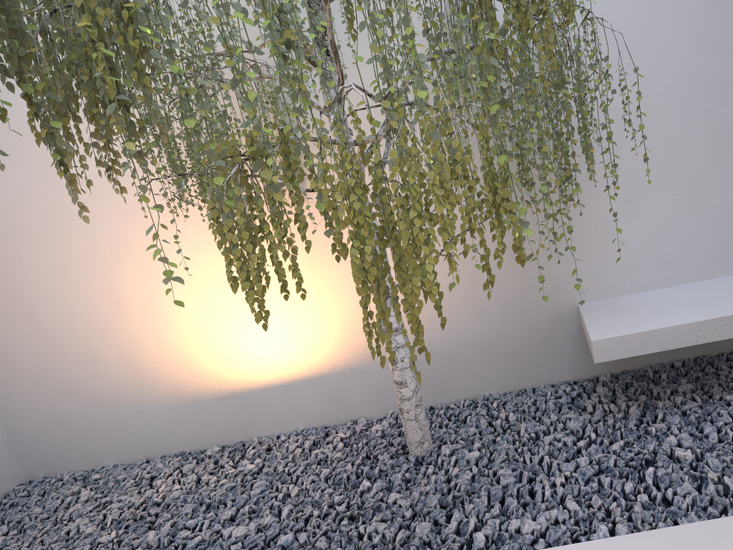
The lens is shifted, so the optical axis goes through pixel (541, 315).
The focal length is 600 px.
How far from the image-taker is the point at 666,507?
6.65 ft

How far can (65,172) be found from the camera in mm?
1607

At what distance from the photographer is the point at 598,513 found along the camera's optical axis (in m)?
2.02

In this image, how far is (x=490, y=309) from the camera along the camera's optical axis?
125 inches

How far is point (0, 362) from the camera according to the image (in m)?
3.21

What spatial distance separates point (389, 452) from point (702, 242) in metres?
1.86

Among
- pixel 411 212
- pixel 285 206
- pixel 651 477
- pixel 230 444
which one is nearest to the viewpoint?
pixel 411 212

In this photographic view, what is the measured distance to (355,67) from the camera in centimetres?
288

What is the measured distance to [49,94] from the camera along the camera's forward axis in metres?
1.48

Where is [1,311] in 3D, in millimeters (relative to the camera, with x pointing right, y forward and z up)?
(-2795, 3144, 20)

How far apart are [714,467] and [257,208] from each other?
1.73 meters

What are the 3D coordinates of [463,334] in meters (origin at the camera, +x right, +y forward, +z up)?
(-0.38, 3.21, -0.10)

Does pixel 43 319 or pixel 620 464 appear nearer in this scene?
pixel 620 464

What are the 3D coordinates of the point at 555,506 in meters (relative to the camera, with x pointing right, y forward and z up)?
(0.08, 2.12, -0.67)

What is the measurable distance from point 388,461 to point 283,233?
136cm

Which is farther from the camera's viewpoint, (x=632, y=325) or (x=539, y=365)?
(x=539, y=365)

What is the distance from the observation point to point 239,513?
2503mm

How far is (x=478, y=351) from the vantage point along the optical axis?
3238 mm

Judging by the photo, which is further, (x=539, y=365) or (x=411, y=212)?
(x=539, y=365)

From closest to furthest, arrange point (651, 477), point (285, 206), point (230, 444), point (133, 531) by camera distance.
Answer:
point (651, 477) → point (133, 531) → point (285, 206) → point (230, 444)

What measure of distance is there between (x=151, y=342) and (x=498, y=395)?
1870 mm

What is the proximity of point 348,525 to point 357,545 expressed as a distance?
6.5 inches

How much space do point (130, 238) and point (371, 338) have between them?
210 centimetres
